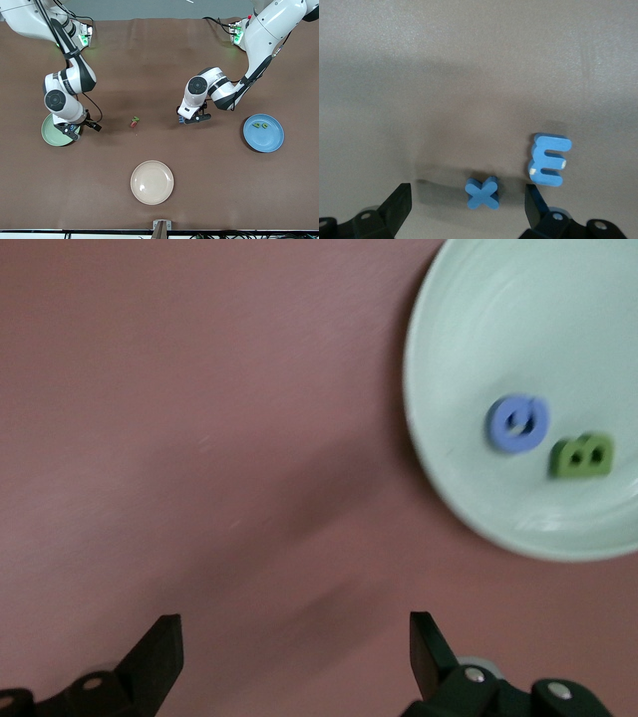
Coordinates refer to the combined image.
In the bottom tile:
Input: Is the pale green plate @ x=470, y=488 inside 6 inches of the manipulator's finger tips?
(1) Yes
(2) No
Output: 1
